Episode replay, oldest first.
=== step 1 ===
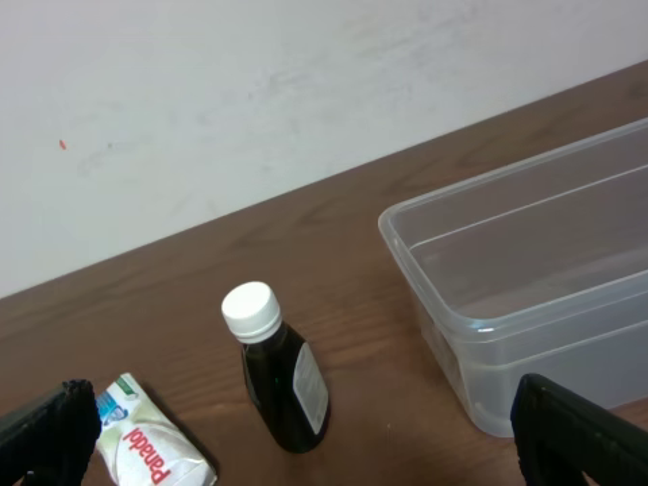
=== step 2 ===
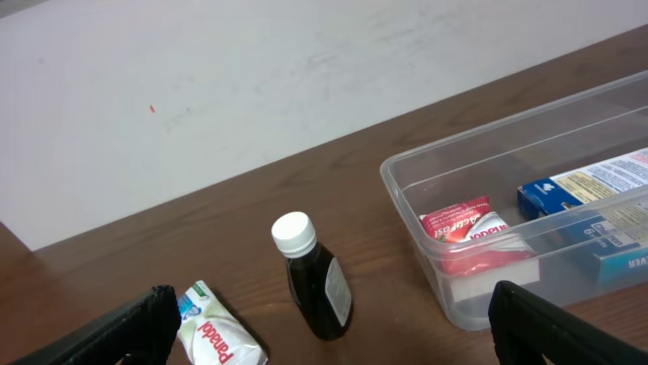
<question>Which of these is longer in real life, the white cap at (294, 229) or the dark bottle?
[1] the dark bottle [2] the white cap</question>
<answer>[1] the dark bottle</answer>
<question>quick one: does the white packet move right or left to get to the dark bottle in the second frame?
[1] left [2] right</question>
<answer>[2] right</answer>
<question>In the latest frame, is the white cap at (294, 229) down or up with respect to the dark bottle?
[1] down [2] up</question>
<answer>[2] up</answer>
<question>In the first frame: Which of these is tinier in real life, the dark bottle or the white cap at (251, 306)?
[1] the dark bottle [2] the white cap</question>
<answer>[2] the white cap</answer>
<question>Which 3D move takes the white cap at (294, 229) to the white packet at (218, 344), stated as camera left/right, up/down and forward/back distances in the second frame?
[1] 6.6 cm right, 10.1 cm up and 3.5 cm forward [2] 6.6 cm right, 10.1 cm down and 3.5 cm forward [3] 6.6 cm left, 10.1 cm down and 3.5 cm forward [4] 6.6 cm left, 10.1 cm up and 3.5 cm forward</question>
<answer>[3] 6.6 cm left, 10.1 cm down and 3.5 cm forward</answer>
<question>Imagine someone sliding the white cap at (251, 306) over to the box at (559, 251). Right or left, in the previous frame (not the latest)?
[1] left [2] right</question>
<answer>[2] right</answer>
